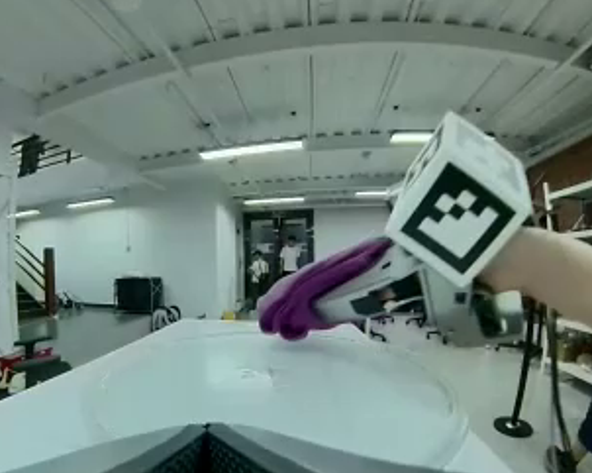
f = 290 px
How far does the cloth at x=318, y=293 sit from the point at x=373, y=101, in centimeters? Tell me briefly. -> Around 356 centimeters, point to point.
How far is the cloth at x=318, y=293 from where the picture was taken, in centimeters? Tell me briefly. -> That's 29 centimeters.
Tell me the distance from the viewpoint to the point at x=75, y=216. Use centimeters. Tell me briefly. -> Depth: 455 centimeters.
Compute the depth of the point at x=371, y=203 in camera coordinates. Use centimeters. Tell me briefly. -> It's 566 centimeters away.
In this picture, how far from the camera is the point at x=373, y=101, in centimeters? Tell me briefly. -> About 337 centimeters.
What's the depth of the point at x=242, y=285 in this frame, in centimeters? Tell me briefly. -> Depth: 536 centimeters.
